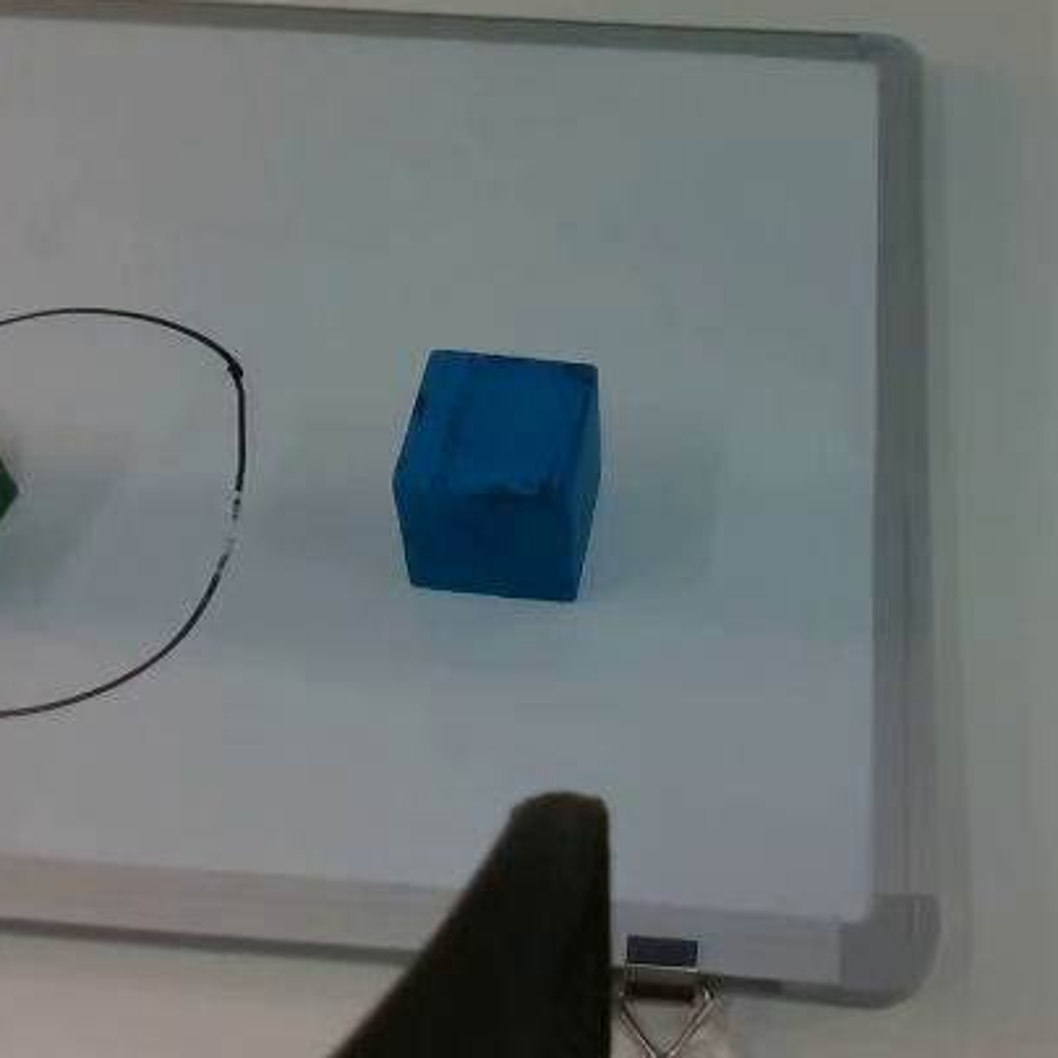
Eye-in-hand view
- Determine the physical width of the blue cube. Use millimetres.
- The width of the blue cube is 57 mm.
- Which has the lower depth value, the whiteboard or the blue cube?
- Of the whiteboard and the blue cube, nearest the camera position is the blue cube.
